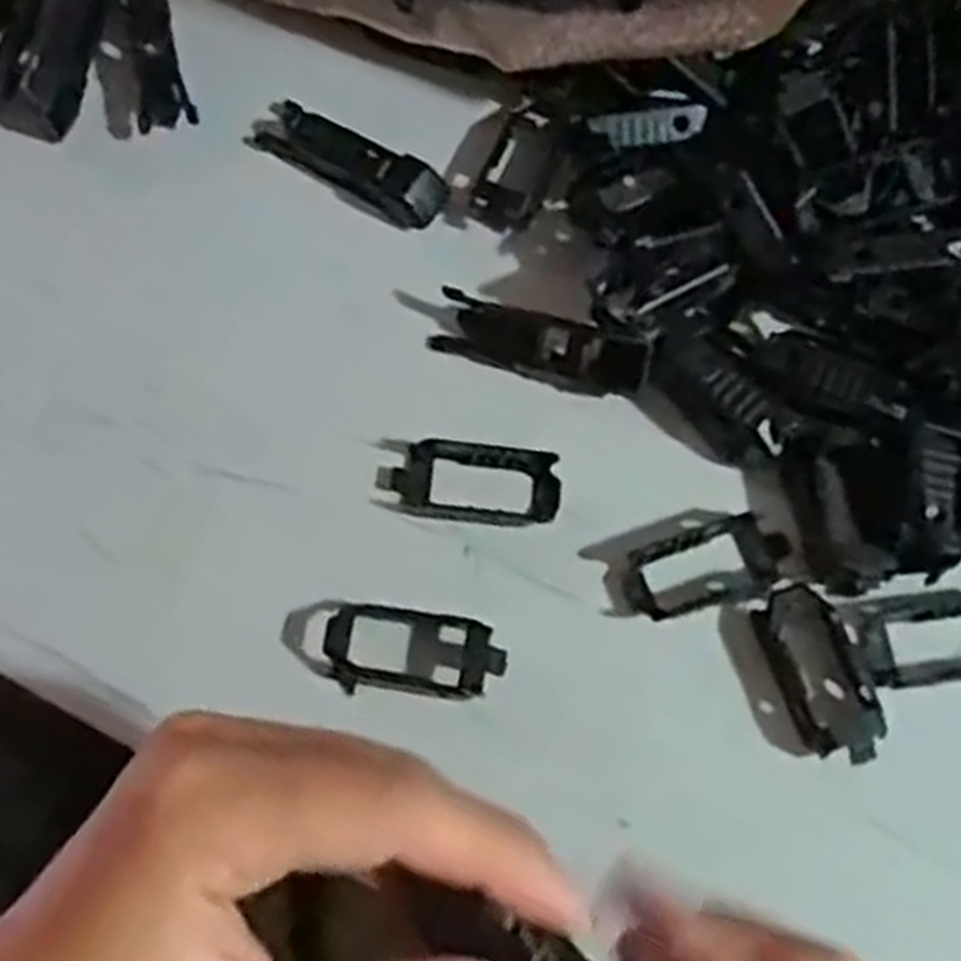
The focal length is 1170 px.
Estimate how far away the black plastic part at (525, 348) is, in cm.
37.1
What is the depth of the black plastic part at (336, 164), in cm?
39.3
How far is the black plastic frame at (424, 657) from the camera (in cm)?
33.1
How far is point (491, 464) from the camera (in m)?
0.352
